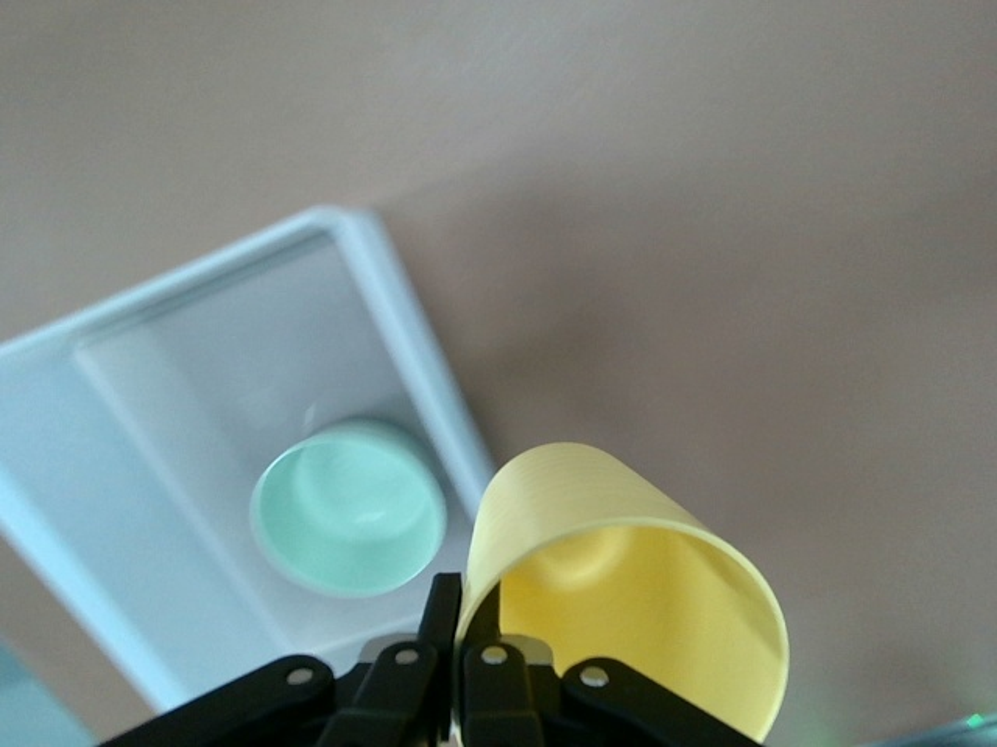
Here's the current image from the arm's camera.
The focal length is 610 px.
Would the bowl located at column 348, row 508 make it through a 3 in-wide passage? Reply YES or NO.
NO.
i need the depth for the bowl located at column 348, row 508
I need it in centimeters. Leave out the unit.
43.3
